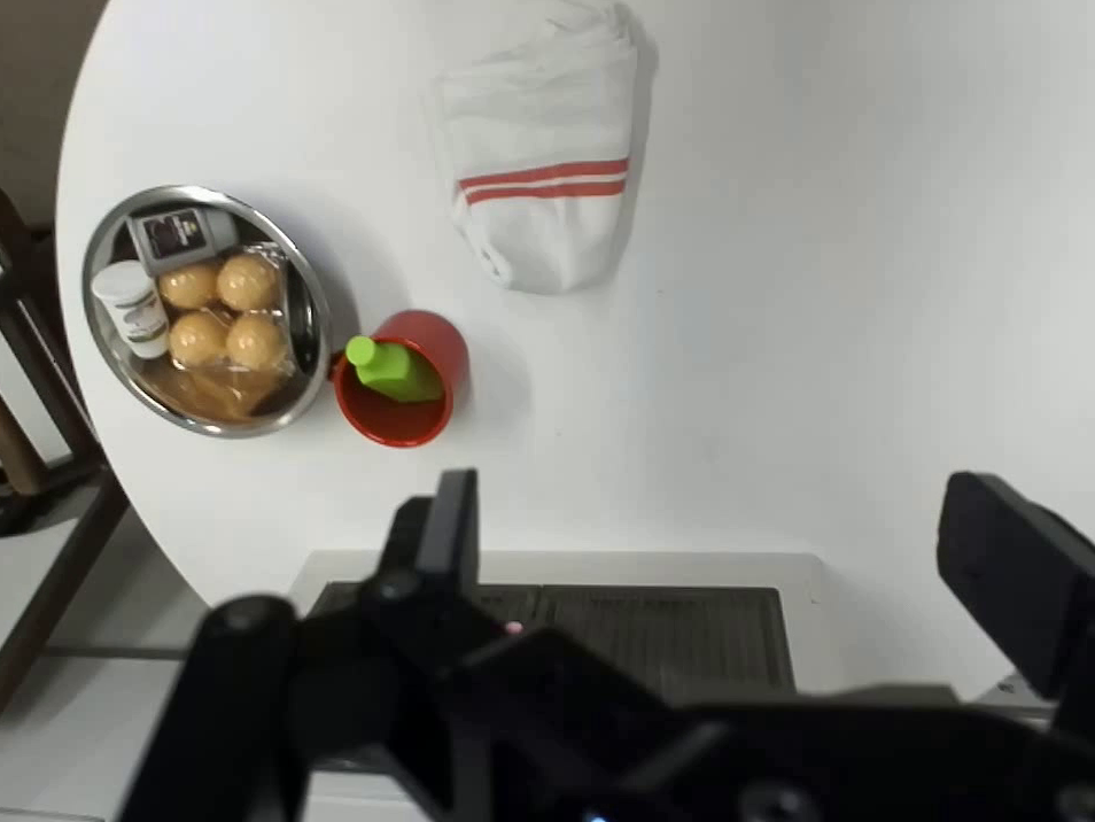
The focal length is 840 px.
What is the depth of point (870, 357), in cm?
63.8
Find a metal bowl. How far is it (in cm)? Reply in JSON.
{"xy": [207, 413], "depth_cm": 68.1}
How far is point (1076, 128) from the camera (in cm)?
55.0
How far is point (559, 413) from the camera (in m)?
0.700
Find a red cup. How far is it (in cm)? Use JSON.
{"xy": [398, 423], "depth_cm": 65.8}
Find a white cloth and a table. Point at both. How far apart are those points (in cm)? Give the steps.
White cloth: at (545, 168), depth ≈ 58.8 cm
Table: at (901, 284), depth ≈ 61.1 cm
Offset across the image ≈ 26.9 cm
Depth offset = 61.1 − 58.8 = 2.3 cm
Distance = √(offset across the image² + depth offset²) = √(26.9² + 2.3²) = 27.0 cm
